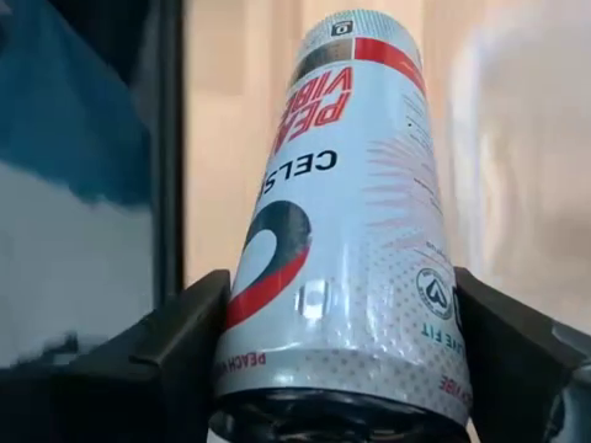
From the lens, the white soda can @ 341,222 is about 0.086 metres away.
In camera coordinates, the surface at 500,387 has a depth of 0.075 metres.
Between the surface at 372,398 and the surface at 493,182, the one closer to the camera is the surface at 372,398.
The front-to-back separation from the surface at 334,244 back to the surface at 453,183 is 0.223 metres.
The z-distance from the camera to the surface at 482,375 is 0.081 metres.
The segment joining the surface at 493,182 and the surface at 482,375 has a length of 0.257 metres.
